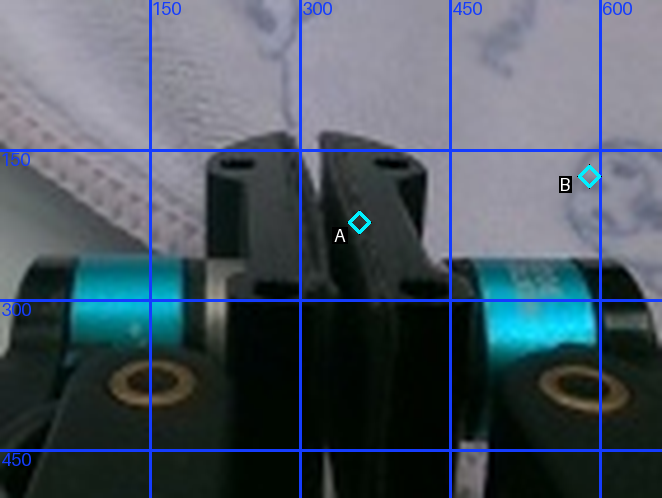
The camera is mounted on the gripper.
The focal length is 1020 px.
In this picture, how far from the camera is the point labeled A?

92 mm

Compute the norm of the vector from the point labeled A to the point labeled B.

50 mm

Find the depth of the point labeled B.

132 mm

